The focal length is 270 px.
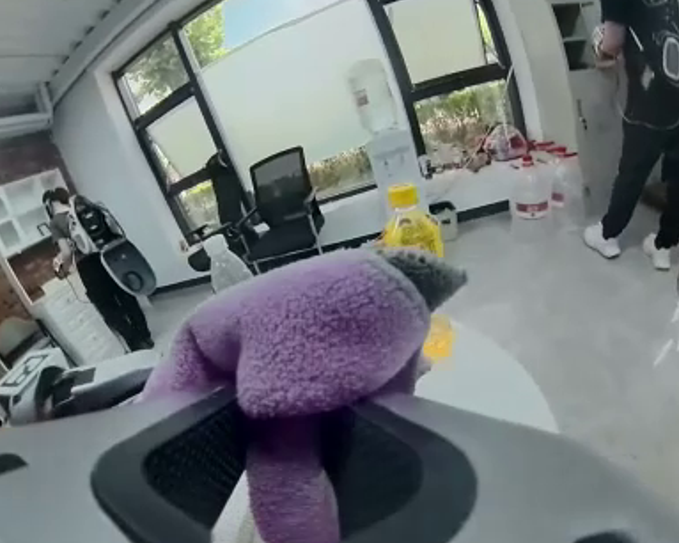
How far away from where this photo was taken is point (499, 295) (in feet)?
4.57

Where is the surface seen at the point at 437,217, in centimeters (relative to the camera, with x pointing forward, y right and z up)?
(191.2, 71.2, 38.0)

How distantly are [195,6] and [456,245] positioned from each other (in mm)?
3121

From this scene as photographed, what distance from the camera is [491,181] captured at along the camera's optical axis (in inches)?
77.54

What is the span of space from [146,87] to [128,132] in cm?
53.7

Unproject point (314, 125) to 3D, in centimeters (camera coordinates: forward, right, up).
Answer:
(220.5, -18.7, 131.8)

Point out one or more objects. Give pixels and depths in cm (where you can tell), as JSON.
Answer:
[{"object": "cloth", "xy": [298, 346], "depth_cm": 7.3}, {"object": "person", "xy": [649, 70]}]

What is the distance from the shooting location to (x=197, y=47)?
1.82 m

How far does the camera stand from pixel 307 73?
197.7 centimetres

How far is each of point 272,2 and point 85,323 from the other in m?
3.54

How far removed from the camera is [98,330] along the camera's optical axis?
2003 mm

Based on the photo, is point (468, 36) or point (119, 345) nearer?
point (468, 36)

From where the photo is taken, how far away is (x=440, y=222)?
1.92 m

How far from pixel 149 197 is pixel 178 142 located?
2.282 ft

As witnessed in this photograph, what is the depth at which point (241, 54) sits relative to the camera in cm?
188.3

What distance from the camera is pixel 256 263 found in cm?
183.3

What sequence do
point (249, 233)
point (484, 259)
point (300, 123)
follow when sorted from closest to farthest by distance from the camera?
point (484, 259), point (249, 233), point (300, 123)

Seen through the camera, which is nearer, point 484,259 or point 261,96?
point 484,259
